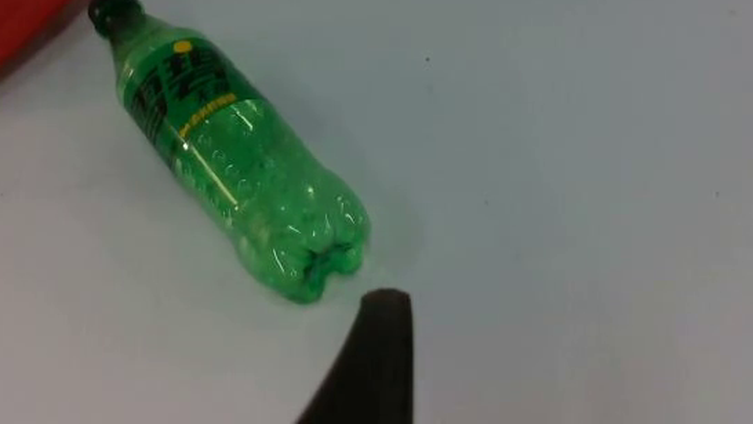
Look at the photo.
The true width of the bottle is 62 mm.
